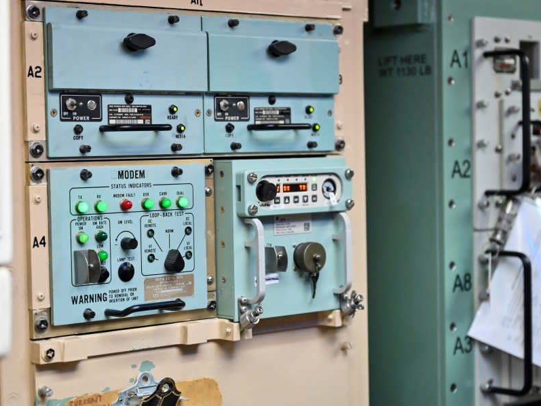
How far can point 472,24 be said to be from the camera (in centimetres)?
340

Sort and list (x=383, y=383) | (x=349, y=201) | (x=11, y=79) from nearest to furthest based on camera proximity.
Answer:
(x=11, y=79), (x=349, y=201), (x=383, y=383)

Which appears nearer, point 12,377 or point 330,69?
point 12,377

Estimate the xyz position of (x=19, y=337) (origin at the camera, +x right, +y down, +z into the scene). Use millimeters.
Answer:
(-697, 374, 2469)

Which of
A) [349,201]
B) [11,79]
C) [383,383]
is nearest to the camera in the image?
[11,79]

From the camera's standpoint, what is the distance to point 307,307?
9.39ft

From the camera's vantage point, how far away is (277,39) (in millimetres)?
2842

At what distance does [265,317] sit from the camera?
2.78 m

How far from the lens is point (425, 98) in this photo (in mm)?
3429

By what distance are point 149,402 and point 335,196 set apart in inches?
34.2

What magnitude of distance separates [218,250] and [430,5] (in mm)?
1322

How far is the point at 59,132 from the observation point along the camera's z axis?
8.13 feet

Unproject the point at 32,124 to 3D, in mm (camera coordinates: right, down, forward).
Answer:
(-654, -216, 2447)

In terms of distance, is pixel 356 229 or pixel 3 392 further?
pixel 356 229

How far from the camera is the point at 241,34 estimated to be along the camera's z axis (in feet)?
9.12

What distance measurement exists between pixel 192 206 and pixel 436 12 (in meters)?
1.30

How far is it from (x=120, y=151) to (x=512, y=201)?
163cm

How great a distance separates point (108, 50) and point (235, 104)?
1.51 ft

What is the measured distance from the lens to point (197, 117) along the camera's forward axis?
272 cm

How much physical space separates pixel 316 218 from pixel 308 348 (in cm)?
45

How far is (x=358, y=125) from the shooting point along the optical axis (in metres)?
3.08

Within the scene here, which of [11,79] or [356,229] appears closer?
[11,79]

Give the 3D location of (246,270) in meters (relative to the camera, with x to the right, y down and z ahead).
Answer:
(-0.07, 0.21, 2.72)
